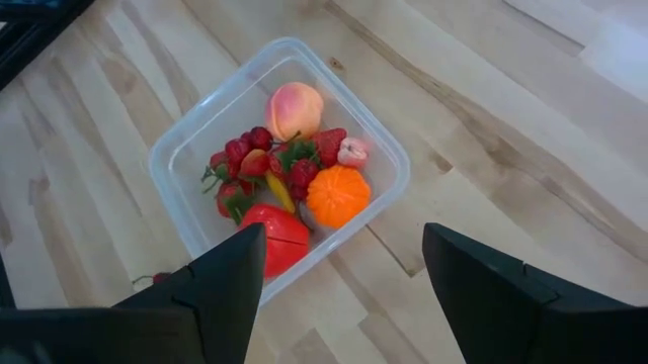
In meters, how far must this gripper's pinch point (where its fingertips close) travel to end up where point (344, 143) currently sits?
0.172

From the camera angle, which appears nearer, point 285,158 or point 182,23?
point 285,158

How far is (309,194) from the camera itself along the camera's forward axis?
26.6 centimetres

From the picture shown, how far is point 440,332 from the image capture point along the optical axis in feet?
0.805

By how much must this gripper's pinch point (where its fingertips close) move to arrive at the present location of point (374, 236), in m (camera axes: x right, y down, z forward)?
(0.032, 0.028, 0.168)

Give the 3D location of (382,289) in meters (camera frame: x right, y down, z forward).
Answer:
(0.048, 0.087, 0.265)

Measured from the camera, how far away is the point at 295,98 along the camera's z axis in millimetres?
280

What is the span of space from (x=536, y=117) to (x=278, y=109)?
21.0 centimetres

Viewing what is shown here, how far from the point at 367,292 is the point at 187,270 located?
219 millimetres

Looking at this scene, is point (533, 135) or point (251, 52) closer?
point (533, 135)

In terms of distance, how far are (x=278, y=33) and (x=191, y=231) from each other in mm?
235

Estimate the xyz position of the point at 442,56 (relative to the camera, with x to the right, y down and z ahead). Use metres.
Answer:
(0.110, -0.115, 0.300)

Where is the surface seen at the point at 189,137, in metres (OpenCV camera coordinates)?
(-0.118, -0.039, 0.293)

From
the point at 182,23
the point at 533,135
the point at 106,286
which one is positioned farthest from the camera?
the point at 182,23

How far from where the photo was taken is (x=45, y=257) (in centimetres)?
37.8

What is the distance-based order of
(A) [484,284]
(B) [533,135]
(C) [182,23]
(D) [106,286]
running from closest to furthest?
(A) [484,284]
(B) [533,135]
(D) [106,286]
(C) [182,23]

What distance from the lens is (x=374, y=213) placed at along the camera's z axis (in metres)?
0.214

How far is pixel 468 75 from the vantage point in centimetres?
28.9

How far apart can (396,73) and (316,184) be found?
13.6 centimetres

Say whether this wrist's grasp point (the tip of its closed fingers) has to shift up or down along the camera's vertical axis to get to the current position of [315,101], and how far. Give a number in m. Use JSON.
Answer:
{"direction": "up", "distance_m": 0.087}

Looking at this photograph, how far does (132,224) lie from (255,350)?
0.191 metres

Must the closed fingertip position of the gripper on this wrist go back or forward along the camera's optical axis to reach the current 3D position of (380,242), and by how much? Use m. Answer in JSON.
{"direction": "forward", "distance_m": 0.166}

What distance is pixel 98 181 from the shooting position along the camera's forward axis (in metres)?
0.384

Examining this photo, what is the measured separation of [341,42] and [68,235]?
374mm

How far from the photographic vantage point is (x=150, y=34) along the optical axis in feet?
1.390

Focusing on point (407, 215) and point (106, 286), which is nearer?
point (407, 215)

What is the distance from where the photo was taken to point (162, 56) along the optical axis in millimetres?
407
